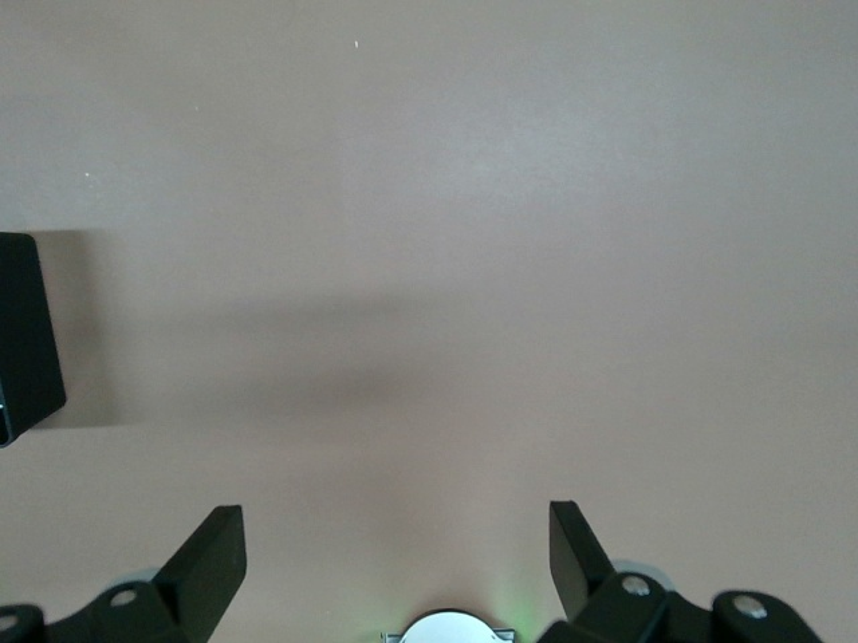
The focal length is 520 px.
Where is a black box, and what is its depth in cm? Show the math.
Pixel: (31, 378)
Edge pixels: (32, 239), (32, 425)
Span in pixels = 425 - 239 = 186 px
Actual span ≈ 22.1 cm
Depth = focal length × actual span / span in pixels = 520 × 22.1 / 186 = 61.8 cm
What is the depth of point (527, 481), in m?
0.688
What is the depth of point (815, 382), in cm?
65.2
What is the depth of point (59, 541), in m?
0.717
